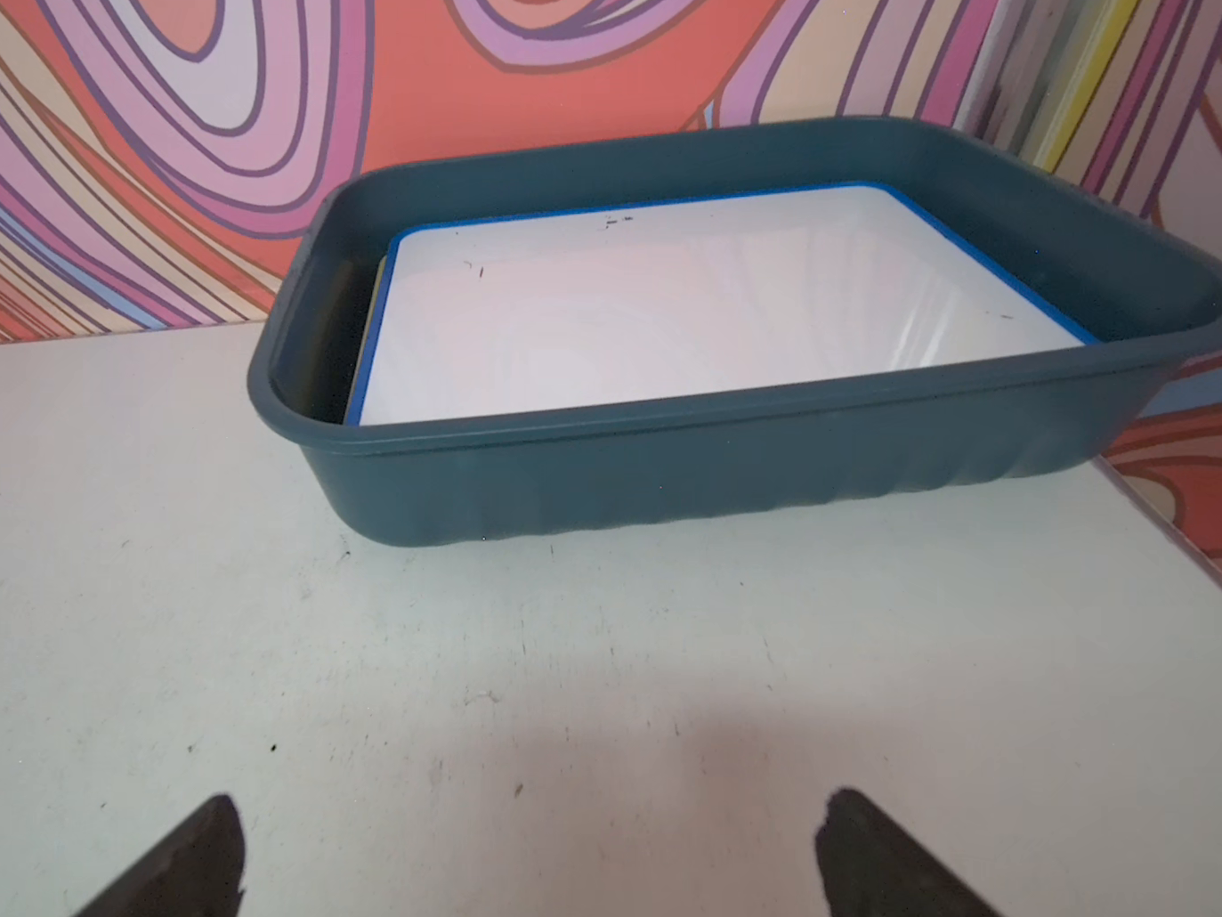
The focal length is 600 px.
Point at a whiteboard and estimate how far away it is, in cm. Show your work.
Pixel: (581, 309)
Edge pixels: (368, 330), (995, 267)
Size in pixels = √((995 − 368)² + (330 − 267)²) = 630 px
True size ≈ 30.8 cm
Distance = focal length × true size ÷ size in pixels = 600 × 30.8 ÷ 630 = 29.3 cm
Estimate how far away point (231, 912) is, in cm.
9.2
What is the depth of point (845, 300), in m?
0.291
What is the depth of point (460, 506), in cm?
21.6
